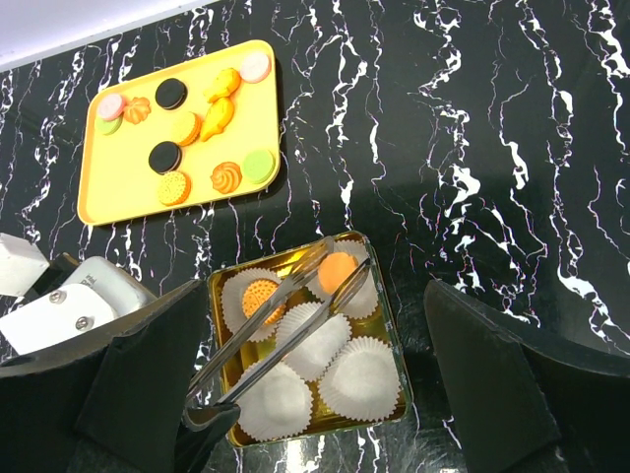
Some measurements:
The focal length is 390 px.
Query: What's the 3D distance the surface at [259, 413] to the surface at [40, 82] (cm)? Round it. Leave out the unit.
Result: 67
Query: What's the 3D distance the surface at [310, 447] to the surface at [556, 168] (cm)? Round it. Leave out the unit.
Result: 37
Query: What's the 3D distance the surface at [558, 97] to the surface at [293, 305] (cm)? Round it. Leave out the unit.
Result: 35
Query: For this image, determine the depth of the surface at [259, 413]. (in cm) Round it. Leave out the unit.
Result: 37
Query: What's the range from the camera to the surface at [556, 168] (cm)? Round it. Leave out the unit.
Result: 37
